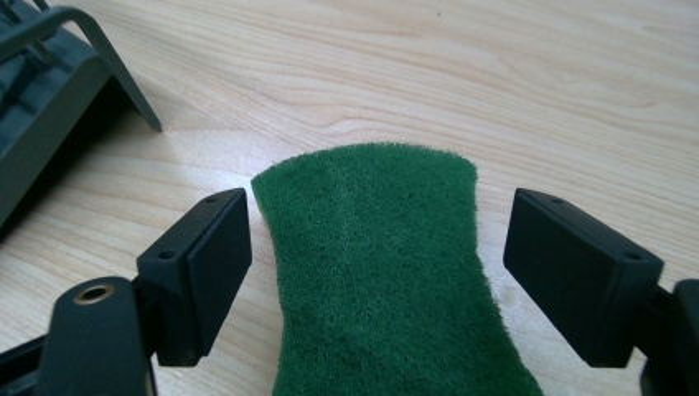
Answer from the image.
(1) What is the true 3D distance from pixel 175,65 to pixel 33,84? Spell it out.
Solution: sixty-seven millimetres
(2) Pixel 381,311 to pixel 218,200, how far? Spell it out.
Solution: fifty millimetres
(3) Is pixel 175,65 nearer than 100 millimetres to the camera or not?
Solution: no
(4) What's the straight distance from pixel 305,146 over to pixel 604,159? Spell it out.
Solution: one hundred thirty-two millimetres
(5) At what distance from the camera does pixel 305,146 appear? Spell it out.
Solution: one hundred fifty-seven millimetres
